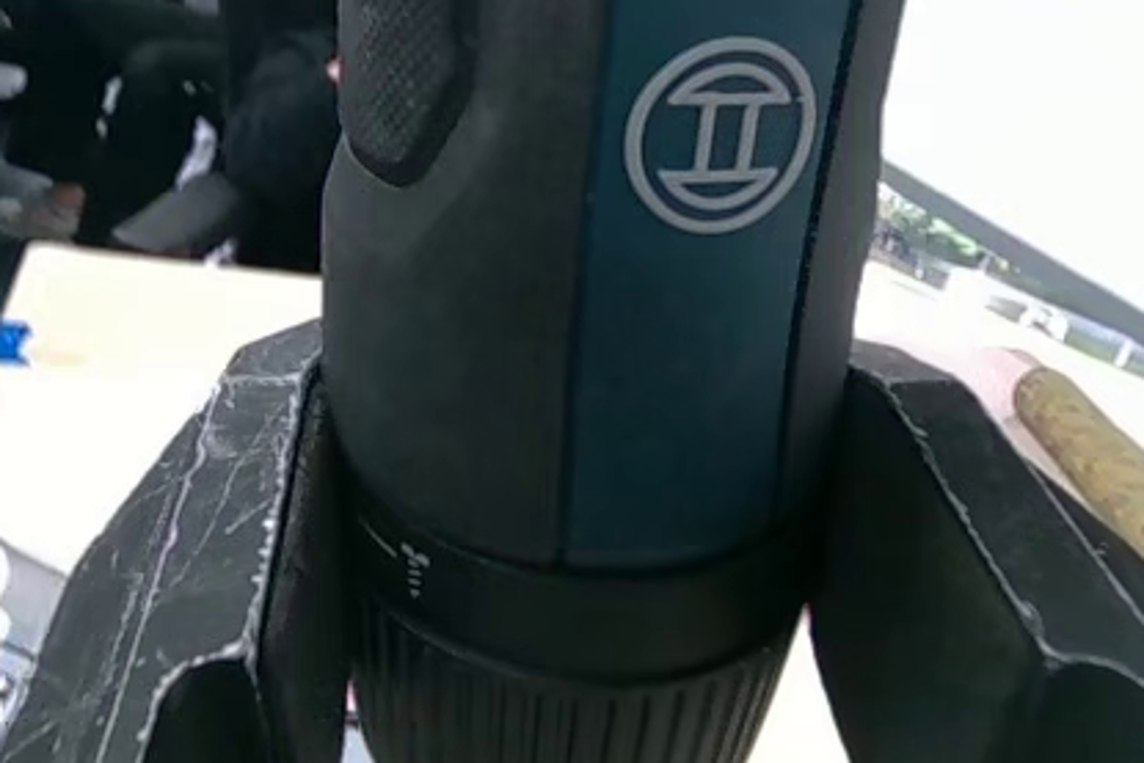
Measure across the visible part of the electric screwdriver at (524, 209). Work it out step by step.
Real size: about 3.4 cm
Endpoints: (326, 203), (869, 222)
Size in pixels = sqrt((869 - 326)^2 + (222 - 203)^2) = 543 px
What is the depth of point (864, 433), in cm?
7.6
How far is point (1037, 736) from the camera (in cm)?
5.9
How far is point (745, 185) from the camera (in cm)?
6.3
